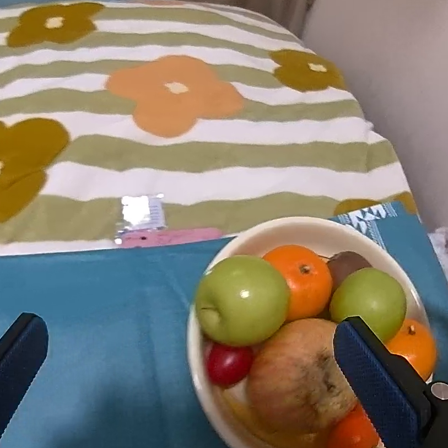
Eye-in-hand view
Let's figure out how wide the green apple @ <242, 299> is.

53 millimetres.

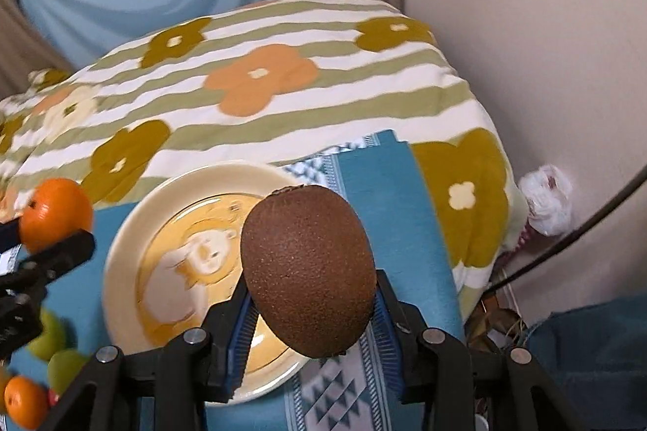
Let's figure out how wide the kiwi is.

44 millimetres.

